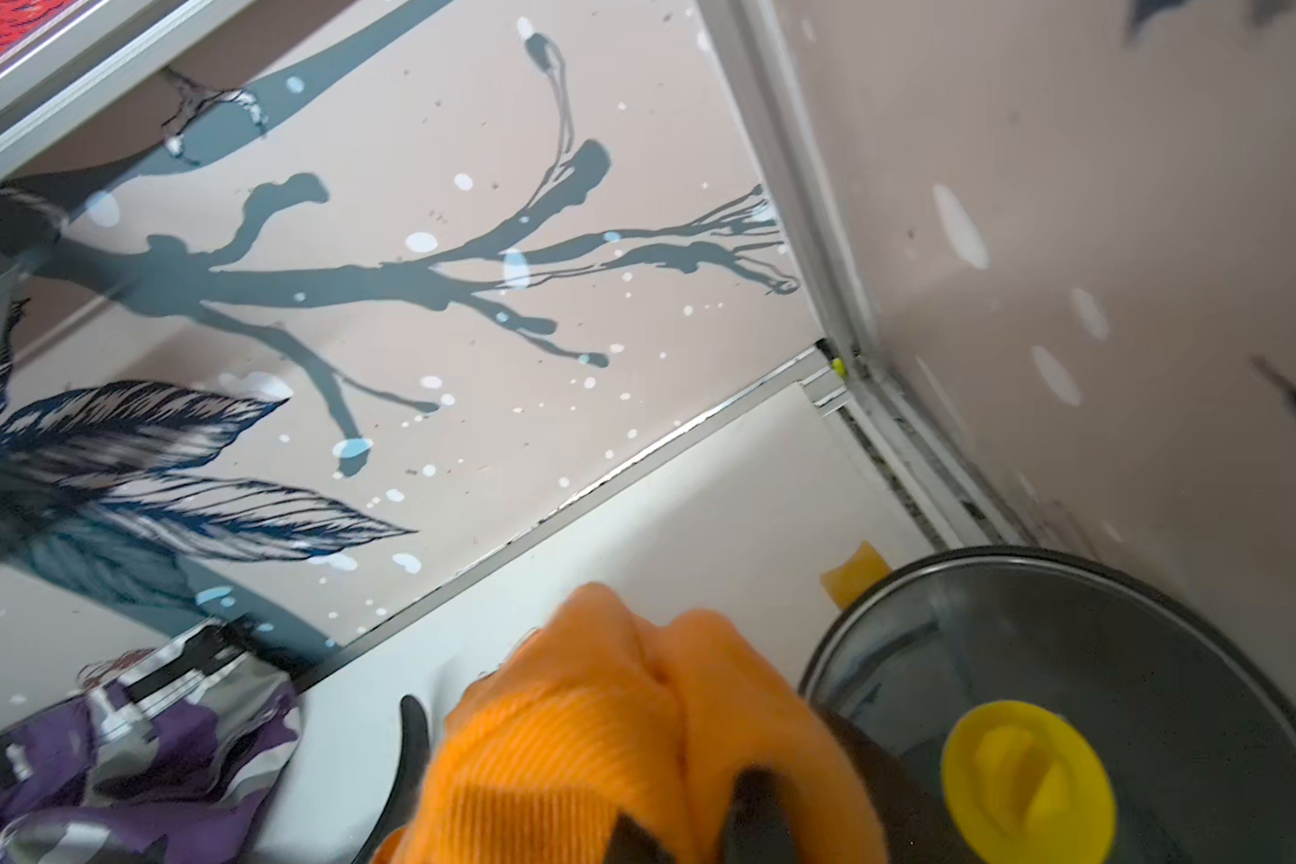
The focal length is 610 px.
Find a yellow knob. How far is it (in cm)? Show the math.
Pixel: (1025, 790)
Edges: (973, 851), (1085, 739)
Apparent size = sqrt((1085 - 973)^2 + (851 - 739)^2) = 158 px
Physical size ≈ 4.9 cm
Depth = focal length * physical size / apparent size = 610 * 4.9 / 158 = 18.9 cm
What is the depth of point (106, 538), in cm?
48.0
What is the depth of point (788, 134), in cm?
41.3
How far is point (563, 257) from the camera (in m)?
0.46
